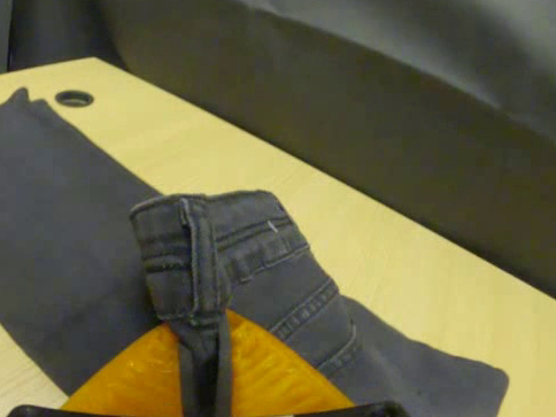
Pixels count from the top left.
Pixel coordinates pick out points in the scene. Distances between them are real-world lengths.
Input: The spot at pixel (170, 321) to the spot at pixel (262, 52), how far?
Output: 408 millimeters
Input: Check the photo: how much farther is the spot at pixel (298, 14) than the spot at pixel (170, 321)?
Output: 252 millimeters
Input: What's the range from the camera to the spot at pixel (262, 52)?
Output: 431 millimeters
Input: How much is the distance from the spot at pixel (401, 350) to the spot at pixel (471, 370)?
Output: 79 millimeters
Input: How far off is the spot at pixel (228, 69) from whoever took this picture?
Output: 472 millimeters
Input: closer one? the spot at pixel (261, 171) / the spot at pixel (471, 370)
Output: The spot at pixel (471, 370)
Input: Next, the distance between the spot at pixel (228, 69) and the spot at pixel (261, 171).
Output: 175 millimeters
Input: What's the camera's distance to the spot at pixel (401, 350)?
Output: 269 millimeters
